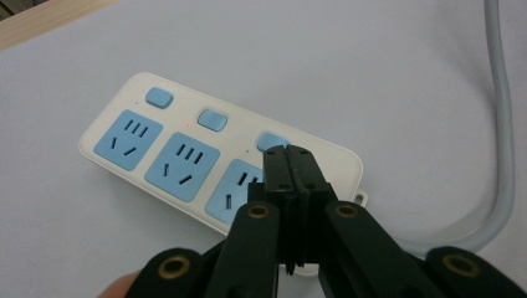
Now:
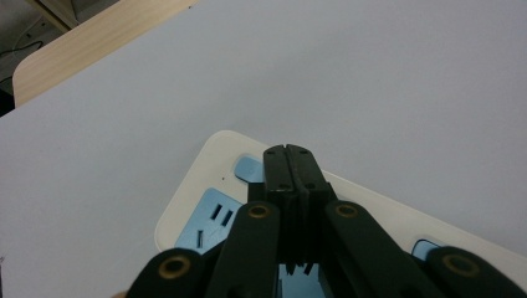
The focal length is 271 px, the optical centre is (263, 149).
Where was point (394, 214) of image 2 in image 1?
[251, 119]
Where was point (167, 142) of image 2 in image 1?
[102, 92]
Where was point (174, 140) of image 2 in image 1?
[109, 91]
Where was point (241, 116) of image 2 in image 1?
[165, 73]
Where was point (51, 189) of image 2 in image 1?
out of view
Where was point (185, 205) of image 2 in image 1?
[106, 122]
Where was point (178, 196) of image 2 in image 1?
[101, 116]
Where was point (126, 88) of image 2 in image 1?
[72, 53]
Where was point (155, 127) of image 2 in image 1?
[94, 82]
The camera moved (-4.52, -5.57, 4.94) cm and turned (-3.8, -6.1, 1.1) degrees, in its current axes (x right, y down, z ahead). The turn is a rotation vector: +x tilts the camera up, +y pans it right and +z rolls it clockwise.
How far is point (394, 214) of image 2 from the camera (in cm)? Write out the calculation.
In image 1: (251, 119)
Lens distortion: small
With the camera's turn undone = (251, 119) rotated by (3.8, 6.1, -1.1) degrees = (279, 101)
Parallax in x = 279 - 394 = -115 px
Pixels from centre = 279 - 263 = 16 px
Depth = (focal length * move right - pixels from centre * move ahead) / parallax = (271 * (-4.52) - 16 * 4.94) / (-115) = (-1224.92 - 79.04) / (-115) = -1303.96 / (-115) = 11.3 cm
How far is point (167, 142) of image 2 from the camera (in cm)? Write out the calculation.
In image 1: (102, 92)
Lens distortion: small
With the camera's turn undone = (102, 92) rotated by (3.8, 6.1, -1.1) degrees = (136, 79)
Parallax in y = 79 - 142 = -63 px
Pixels from centre = 79 - 149 = -70 px
Depth = (focal length * move down - pixels from centre * move ahead) / parallax = (271 * (-5.57) - (-70) * 4.94) / (-63) = (-1509.47 - (-345.8)) / (-63) = -1163.67 / (-63) = 18.5 cm
